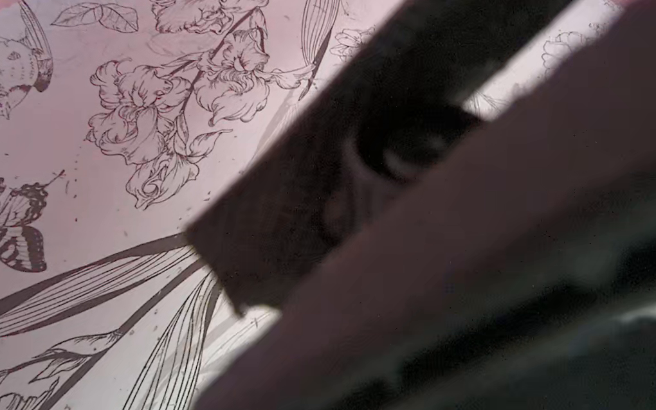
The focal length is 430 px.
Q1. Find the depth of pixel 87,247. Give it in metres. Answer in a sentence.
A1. Its depth is about 0.326 m.

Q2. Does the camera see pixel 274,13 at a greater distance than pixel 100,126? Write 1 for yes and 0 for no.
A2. 1

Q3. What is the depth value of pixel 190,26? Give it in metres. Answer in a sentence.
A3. I'd estimate 0.405 m.

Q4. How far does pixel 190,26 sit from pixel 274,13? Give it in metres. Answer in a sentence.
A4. I'd say 0.076 m.

